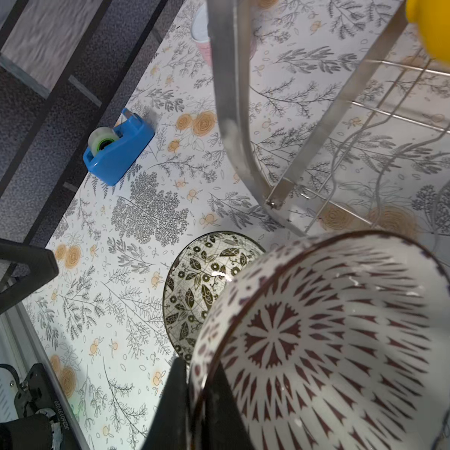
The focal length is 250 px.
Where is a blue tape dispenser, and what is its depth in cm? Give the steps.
Pixel: (118, 151)
Opposite edges: (92, 174), (138, 115)
Size in pixels = √((138 − 92)² + (174 − 115)²) = 75 px
Real size ≈ 11.6 cm
Depth = focal length × real size ÷ size in pixels = 250 × 11.6 ÷ 75 = 38.7 cm
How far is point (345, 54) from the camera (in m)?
0.289
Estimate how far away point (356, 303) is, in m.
0.121
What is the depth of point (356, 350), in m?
0.125
